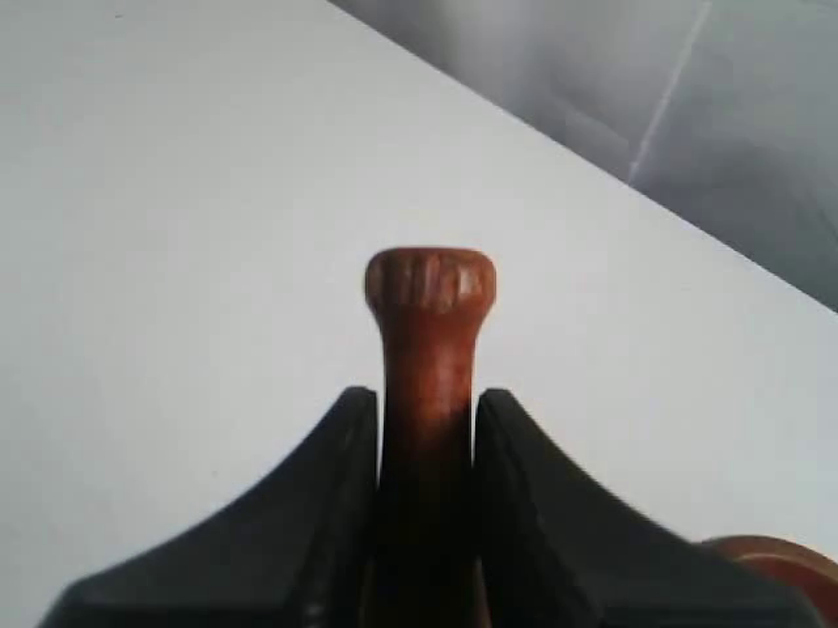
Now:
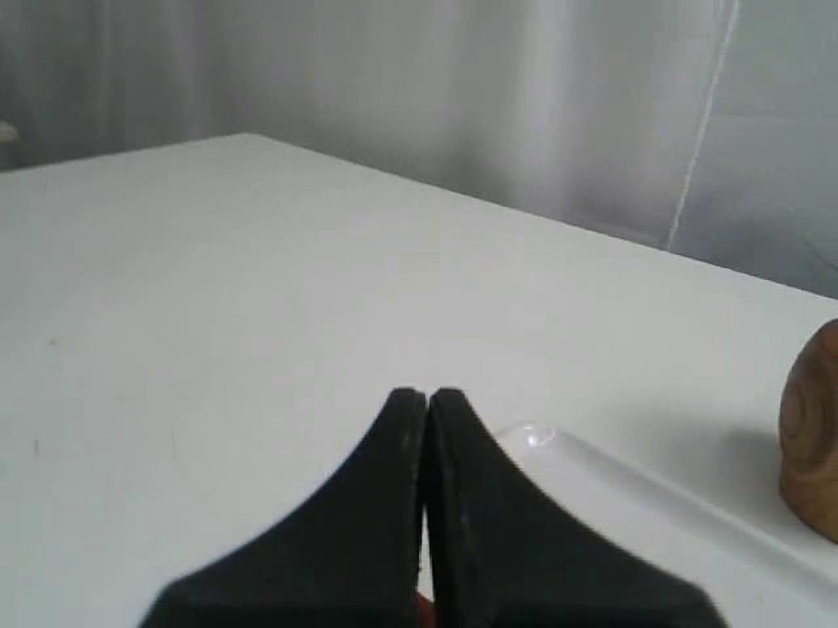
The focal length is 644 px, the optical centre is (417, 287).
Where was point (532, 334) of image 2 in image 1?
hidden
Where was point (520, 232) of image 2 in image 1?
[466, 141]
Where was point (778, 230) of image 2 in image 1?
[808, 191]
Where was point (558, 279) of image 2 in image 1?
[481, 240]
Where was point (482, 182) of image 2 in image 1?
[450, 39]
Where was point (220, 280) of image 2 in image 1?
[34, 197]
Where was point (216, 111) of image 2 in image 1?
out of view
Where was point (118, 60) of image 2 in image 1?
out of view
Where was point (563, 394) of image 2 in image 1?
hidden
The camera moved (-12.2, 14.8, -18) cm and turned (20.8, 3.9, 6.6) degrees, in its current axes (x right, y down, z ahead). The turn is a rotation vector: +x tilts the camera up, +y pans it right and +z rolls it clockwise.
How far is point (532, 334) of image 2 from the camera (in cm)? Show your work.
Same point in image 1: hidden, so can't triangulate
Estimated depth ≈ 56.0 cm
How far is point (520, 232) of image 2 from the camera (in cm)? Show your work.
Same point in image 1: (466, 141)
Lens distortion: small
Without the rotation = (466, 141) rotated by (-20.8, -3.9, -6.6) degrees = (418, 375)
Disparity in y = 375 - 232 = 143 px
Pixels from centre = 375 - 287 = 88 px
Depth = (focal length · move down - pixels from centre · move ahead) / disparity = (644 · 14.8 - 88 · (-18)) / 143 = (9531.2 - (-1584)) / 143 = 11115.2 / 143 = 77.7 cm
